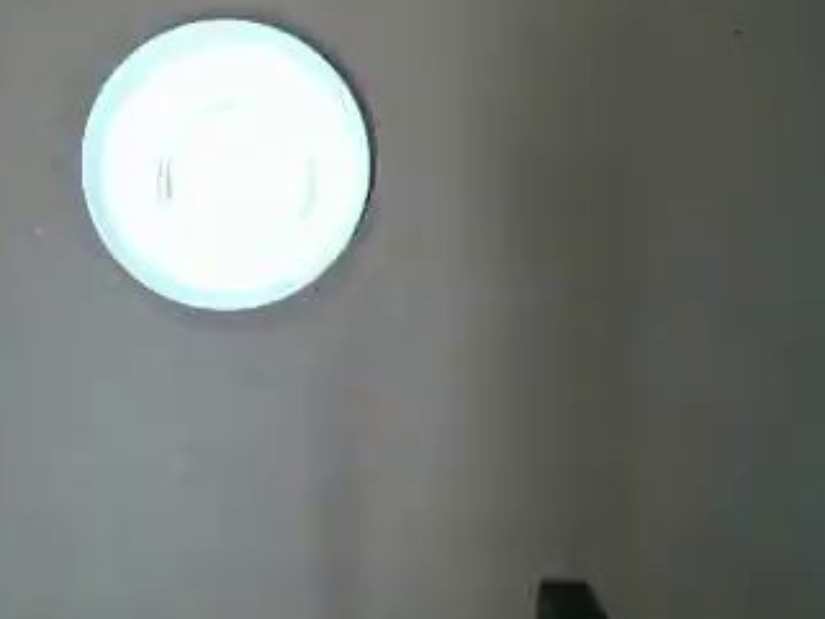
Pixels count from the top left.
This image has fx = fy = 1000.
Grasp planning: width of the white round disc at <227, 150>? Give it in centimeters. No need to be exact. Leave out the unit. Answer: 19
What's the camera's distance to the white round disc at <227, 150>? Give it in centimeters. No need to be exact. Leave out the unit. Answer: 65
